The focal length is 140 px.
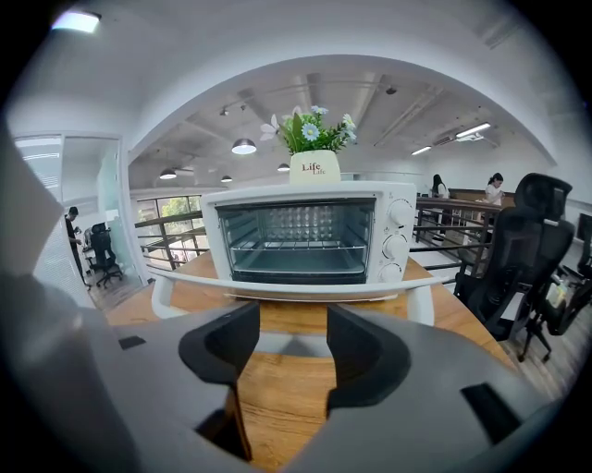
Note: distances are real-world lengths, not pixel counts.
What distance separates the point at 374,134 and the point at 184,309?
5963mm

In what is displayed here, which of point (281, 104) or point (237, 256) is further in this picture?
point (281, 104)

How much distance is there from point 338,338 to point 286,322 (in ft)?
0.752

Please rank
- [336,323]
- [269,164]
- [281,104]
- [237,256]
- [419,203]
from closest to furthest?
[336,323] → [237,256] → [419,203] → [281,104] → [269,164]

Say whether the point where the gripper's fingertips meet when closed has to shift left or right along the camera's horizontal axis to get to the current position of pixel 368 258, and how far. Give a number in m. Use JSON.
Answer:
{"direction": "right", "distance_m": 0.158}

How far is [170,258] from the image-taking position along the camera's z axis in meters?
1.642

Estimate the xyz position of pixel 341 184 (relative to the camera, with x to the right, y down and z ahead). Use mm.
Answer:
(77, -82, 214)

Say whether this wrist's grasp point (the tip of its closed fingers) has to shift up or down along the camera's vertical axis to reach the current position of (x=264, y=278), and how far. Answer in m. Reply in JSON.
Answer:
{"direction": "down", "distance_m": 0.053}

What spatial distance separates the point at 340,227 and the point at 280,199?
0.289 metres

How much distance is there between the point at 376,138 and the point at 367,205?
19.283 feet

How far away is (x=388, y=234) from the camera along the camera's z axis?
0.742 ft

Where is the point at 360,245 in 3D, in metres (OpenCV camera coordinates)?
(0.153, 0.025, 0.309)

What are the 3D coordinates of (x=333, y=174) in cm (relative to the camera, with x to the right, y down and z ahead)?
(8.5, -13.3, 28.6)

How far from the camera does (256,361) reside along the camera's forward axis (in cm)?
18.0

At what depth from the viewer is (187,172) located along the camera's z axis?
4.028 meters

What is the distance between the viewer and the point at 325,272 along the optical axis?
30.0 cm

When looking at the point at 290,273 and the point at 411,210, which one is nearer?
the point at 411,210

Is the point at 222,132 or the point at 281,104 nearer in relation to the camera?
the point at 281,104

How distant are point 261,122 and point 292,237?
176.05 inches

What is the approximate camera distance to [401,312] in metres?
0.249

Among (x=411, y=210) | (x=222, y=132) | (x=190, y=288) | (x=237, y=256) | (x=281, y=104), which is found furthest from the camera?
(x=222, y=132)

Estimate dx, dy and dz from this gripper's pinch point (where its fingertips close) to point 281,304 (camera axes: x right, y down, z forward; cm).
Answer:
(-2.6, 12.1, 21.7)

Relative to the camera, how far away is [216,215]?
26.9 centimetres

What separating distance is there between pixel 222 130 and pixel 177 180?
231.1 cm

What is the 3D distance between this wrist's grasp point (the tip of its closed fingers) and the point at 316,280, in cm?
21.3

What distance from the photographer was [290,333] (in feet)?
0.790

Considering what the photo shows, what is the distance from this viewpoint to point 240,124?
3236 millimetres
